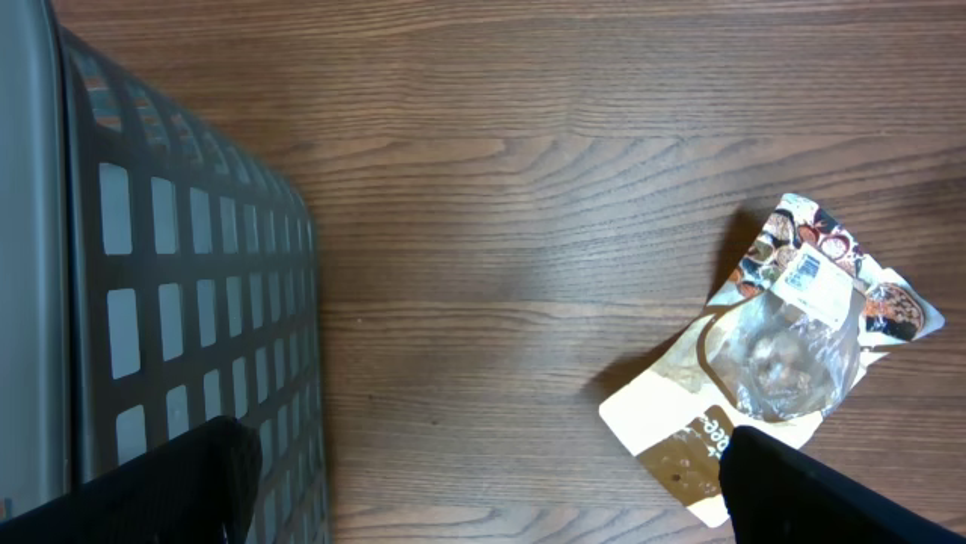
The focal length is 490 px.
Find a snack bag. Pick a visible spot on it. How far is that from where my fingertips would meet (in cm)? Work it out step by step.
Where the fingertips would meet: at (479, 447), depth ≈ 9.5 cm
Snack bag: at (809, 312), depth ≈ 29.3 cm
Forward = object depth - fingertip depth = 29.3 - 9.5 = 19.8 cm
Right of the fingertips ≈ 19.7 cm
Down from the fingertips ≈ -1.1 cm
Total distance = √(forward² + right² + down²) = √(19.8² + 19.7² + (-1.1)²) = 28.0 cm
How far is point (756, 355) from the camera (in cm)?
30.1
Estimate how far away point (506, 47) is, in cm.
36.7
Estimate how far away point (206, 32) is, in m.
0.377
